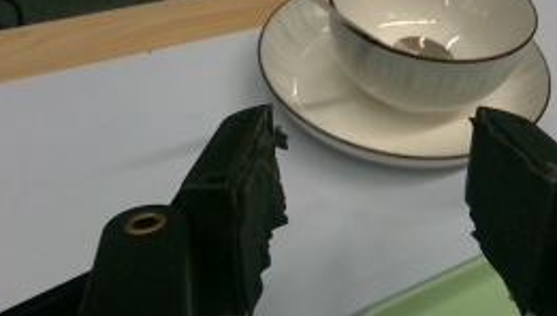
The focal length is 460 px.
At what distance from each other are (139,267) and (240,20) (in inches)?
13.84

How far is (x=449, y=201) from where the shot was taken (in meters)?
0.243

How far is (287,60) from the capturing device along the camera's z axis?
0.984ft

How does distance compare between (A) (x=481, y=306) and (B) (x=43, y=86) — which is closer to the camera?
(A) (x=481, y=306)

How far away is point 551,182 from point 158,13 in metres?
0.379

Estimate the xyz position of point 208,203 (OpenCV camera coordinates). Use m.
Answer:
(-0.011, 0.007, 0.076)

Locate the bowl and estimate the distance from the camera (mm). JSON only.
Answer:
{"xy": [432, 30], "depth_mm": 284}

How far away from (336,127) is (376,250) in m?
0.080

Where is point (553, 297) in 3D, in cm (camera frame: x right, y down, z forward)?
(4.7, 2.4, 7.6)

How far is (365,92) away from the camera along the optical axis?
0.287 meters

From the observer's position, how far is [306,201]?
24.6cm

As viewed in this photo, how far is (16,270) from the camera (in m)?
0.228

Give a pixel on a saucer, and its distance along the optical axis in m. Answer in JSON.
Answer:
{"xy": [306, 82], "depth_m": 0.296}

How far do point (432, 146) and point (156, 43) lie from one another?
23.0 cm

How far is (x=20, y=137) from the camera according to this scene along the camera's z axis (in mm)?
282

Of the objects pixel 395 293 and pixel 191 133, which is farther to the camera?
pixel 191 133

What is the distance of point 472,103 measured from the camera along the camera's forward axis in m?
0.244

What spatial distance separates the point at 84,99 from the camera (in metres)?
0.302

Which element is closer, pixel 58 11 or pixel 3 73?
pixel 3 73
